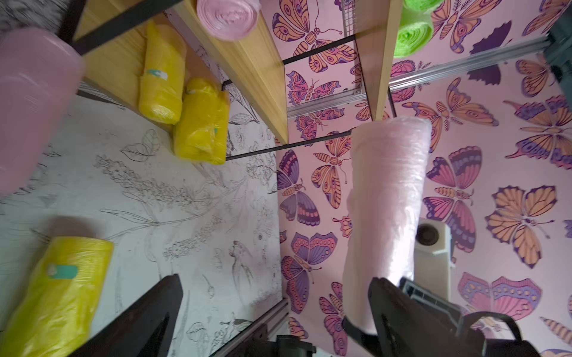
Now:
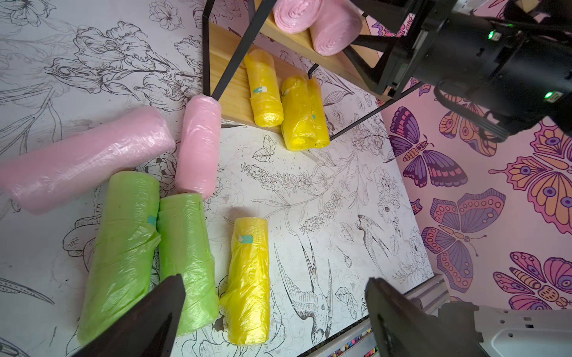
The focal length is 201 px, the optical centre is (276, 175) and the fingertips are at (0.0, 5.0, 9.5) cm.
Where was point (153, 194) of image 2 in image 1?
out of view
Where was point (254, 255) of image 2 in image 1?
[71, 299]
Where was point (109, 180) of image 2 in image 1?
out of view
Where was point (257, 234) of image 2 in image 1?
[88, 265]
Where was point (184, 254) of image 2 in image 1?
out of view
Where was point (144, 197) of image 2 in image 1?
out of view
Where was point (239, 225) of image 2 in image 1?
[58, 248]
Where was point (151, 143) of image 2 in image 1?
out of view
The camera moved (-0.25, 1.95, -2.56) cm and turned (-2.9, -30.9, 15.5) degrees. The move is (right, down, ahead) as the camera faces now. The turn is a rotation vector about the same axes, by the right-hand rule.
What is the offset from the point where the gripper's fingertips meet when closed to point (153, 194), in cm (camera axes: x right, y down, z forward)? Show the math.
Same point in image 1: out of view, so can't triangulate
Estimated depth ≈ 22.1 cm
Right of the camera = (x - centre x) * depth / focal length = (153 - 276) * 22.1 / 201 = -13.5 cm
Down from the camera = (y - centre y) * depth / focal length = (194 - 175) * 22.1 / 201 = 2.1 cm
From the fingertips = (right, down, depth) - fingertips = (-13.5, 2.1, 22.1) - (0.0, 5.0, 9.5) = (-13.5, -2.9, 12.6) cm
Between the fingers? no
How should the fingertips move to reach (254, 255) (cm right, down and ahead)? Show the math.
Same point in image 1: (71, 299)
Lens distortion: small
Without the rotation = (71, 299) rotated by (2.9, 30.9, -15.5) degrees = (250, 281)
Parallax in y = 281 - 255 = 26 px
Pixels from centre = 281 - 175 = 106 px
Depth = (focal length * move down - pixels from centre * move ahead) / parallax = (201 * 1.95 - 106 * (-2.56)) / 26 = (391.95 - (-271.36)) / 26 = 663.31 / 26 = 25.5 cm
Right of the camera ≈ -2.8 cm
Down from the camera ≈ 9.6 cm
From the fingertips = (right, down, depth) - fingertips = (-2.8, 9.6, 25.5) - (0.0, 5.0, 9.5) = (-2.8, 4.6, 16.0) cm
Between the fingers? no
